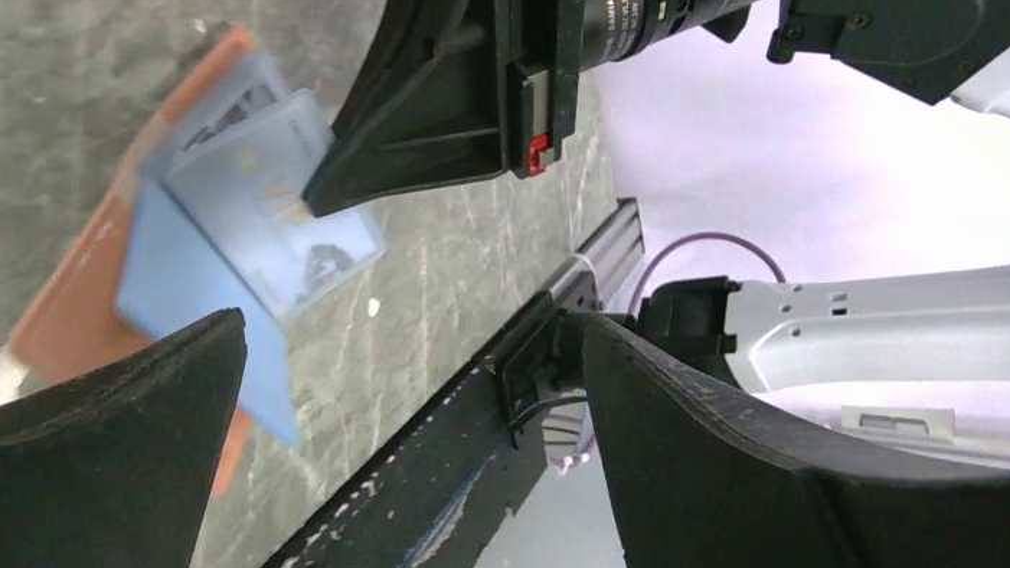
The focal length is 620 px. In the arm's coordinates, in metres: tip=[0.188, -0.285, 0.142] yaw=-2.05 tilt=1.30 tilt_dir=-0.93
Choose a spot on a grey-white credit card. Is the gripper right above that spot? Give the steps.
Grey-white credit card: pixel (237, 178)
Going straight down, the gripper lands at: (110, 330)
Error right in the image ≈ 0.020 m
Error up in the image ≈ 0.055 m
Image right, in the arm's axes = (cos(yaw), sin(yaw)) = (cos(-2.05), sin(-2.05)) = (-0.461, -0.887)
Image up, in the arm's axes = (-sin(yaw), cos(yaw)) = (0.887, -0.461)
Move = error right × image right + error up × image up = 0.020 × (-0.461, -0.887) + 0.055 × (0.887, -0.461) = (0.040, -0.043) m
New position = tip + move = (0.188, -0.285) + (0.040, -0.043) = (0.228, -0.328) m
Length of the move = √(0.040² + (-0.043)²) = 0.059 m
Lined up (within 0.02 m)? 0.059 ≥ 0.02, so no
